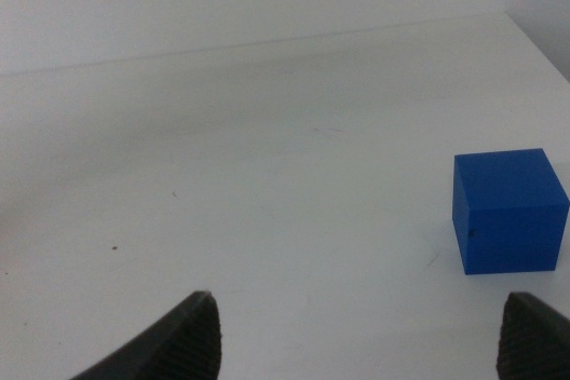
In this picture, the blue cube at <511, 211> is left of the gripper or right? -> right
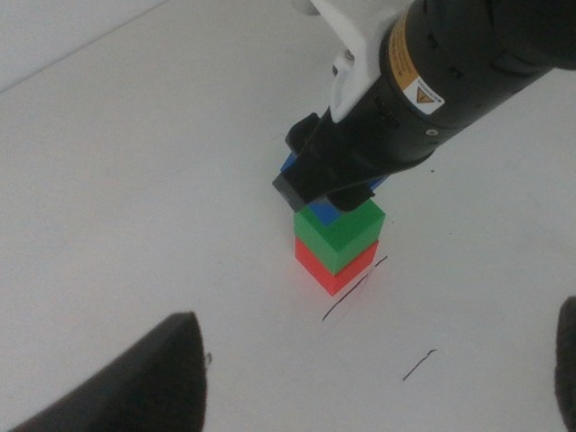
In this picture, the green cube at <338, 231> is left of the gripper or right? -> left
